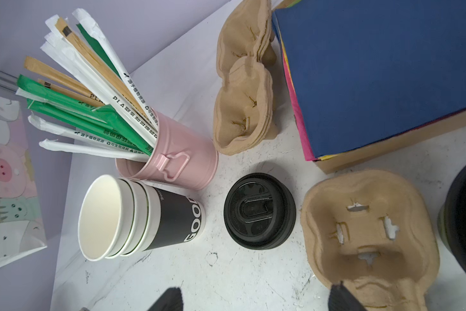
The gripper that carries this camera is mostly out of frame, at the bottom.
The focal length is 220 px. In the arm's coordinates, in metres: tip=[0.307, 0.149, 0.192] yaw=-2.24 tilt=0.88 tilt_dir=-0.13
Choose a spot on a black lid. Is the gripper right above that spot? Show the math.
Black lid: pixel (260, 203)
Where the gripper would land: (331, 265)
Error right in the picture ≈ -0.075 m
Error up in the picture ≈ 0.063 m
Picture right, in the arm's axes = (cos(yaw), sin(yaw)) = (cos(-2.24), sin(-2.24)) = (-0.620, -0.784)
Picture up, in the arm's axes = (-sin(yaw), cos(yaw)) = (0.784, -0.620)
Move = error right · picture right + error up · picture up = -0.075 · (-0.620, -0.784) + 0.063 · (0.784, -0.620) = (0.096, 0.020) m
Target = tip + move = (0.307, 0.149) + (0.096, 0.020) = (0.403, 0.169) m
Length of the move = √(0.096² + 0.020²) = 0.098 m
Lined up (within 0.02 m)? 0.098 ≥ 0.02, so no
